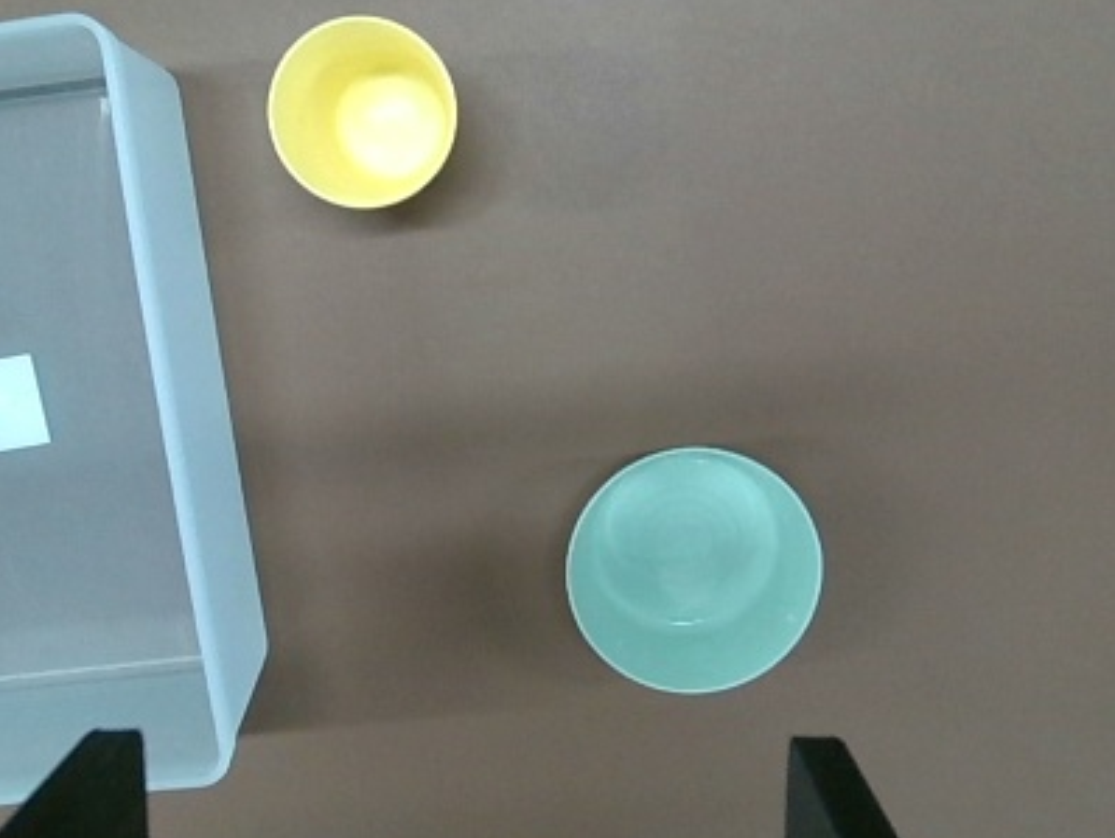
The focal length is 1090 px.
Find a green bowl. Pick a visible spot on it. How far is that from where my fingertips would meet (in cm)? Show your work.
Where the fingertips would meet: at (472, 753), depth ≈ 16.4 cm
Green bowl: at (696, 556), depth ≈ 55.8 cm
Forward = object depth - fingertip depth = 55.8 - 16.4 = 39.4 cm
Right of the fingertips ≈ 9.0 cm
Down from the fingertips ≈ 4.7 cm
Straight-line distance = √(forward² + right² + down²) = √(39.4² + 9.0² + 4.7²) = 40.7 cm
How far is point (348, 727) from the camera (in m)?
0.573
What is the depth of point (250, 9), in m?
0.509
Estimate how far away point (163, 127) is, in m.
0.472
